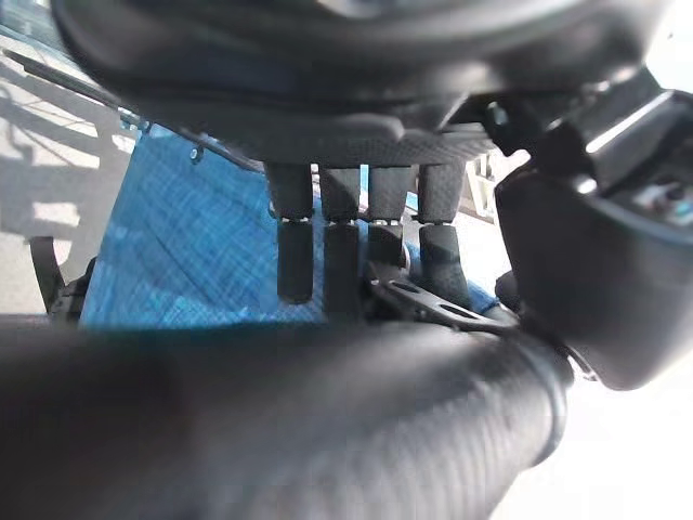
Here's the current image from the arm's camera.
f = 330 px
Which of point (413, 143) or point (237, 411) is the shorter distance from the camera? point (237, 411)
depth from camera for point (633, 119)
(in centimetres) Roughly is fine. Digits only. 5
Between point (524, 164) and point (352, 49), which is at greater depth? point (524, 164)
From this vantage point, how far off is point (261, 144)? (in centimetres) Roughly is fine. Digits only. 7
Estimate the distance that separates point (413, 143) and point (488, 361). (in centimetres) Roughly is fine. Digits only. 5
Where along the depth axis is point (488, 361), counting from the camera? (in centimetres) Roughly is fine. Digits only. 8
